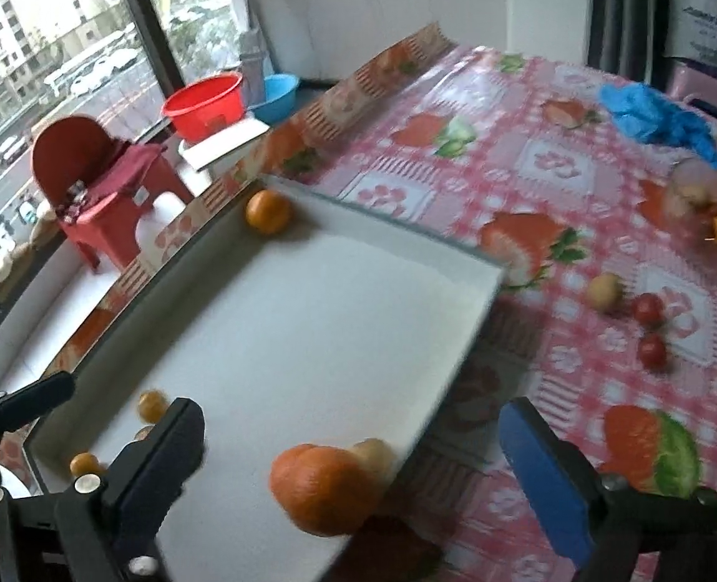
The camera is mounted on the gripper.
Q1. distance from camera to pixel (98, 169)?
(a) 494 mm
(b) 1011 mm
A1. b

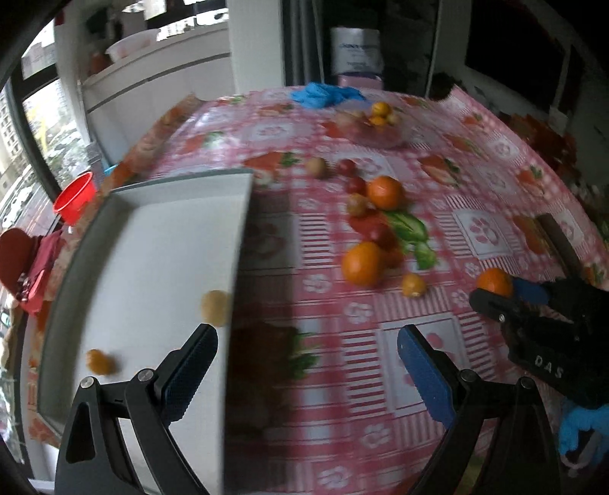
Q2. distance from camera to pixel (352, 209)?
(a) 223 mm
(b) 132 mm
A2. a

